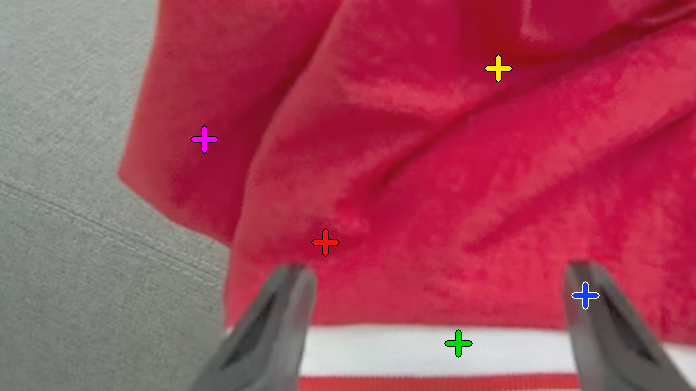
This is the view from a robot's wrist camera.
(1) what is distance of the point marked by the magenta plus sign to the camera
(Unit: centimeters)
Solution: 14.4 cm.
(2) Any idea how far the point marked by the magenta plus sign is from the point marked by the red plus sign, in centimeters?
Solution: 3.6 cm.
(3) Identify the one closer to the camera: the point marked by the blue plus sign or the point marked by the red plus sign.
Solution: The point marked by the blue plus sign.
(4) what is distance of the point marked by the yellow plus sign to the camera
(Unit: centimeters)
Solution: 13.4 cm.
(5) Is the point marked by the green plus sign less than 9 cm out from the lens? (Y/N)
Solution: N.
